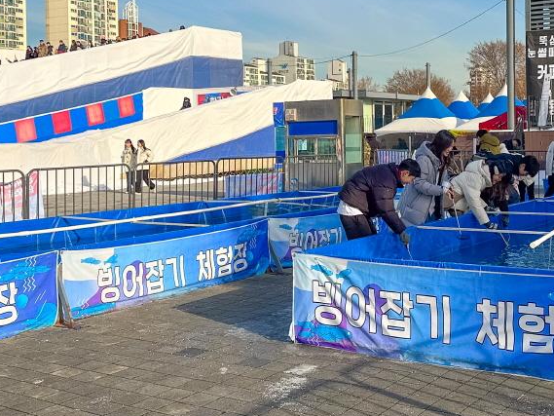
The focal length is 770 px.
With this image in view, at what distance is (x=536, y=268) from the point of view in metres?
6.13

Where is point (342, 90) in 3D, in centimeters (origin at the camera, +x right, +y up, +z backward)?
(448, 808, -5222)

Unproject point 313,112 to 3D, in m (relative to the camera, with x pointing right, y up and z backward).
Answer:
(1.08, 2.76, -22.12)

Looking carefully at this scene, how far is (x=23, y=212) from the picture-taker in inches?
586

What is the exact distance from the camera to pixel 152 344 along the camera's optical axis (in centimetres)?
755

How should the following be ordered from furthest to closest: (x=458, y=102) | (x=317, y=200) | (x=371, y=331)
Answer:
(x=458, y=102) > (x=317, y=200) > (x=371, y=331)

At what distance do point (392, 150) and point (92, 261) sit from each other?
1022 inches

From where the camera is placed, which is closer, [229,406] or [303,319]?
[229,406]

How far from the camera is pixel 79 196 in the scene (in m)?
24.7

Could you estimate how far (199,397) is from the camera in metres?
5.94

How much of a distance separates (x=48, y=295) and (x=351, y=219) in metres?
3.43

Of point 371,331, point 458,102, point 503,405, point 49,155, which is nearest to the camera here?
point 503,405

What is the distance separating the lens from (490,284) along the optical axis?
20.1ft

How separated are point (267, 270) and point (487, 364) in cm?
516

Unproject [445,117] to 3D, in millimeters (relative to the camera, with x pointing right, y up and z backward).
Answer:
(7447, 3998, -33432)

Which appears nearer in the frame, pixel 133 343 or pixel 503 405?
pixel 503 405

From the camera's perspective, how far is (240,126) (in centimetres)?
3628

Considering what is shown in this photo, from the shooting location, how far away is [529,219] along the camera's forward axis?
10.2 m

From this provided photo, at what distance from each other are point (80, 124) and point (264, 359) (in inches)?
1177

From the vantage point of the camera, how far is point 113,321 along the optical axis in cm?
852

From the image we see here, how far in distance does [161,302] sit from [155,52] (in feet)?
108

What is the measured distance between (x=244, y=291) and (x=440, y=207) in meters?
3.43
